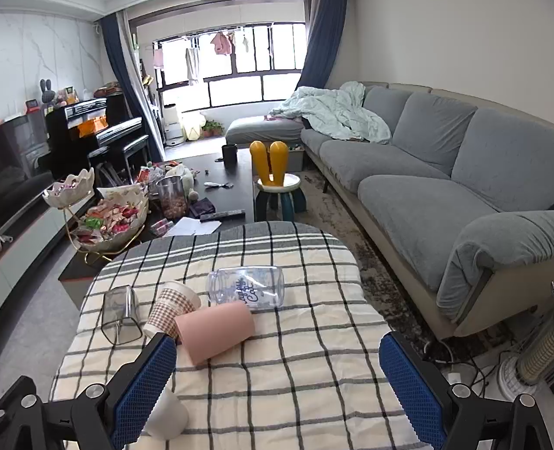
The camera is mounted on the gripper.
[INFO] sensor-to-spot at pixel (171, 409) distance: 0.244m
[INFO] depth at the spot at pixel (213, 309): 0.358m
[INFO] the spot at pixel (196, 418) distance from lens: 0.266m
[INFO] dist the spot at pixel (376, 196) to the spot at pixel (302, 58): 4.112m
[INFO] the spot at pixel (448, 199) depth value: 0.965m
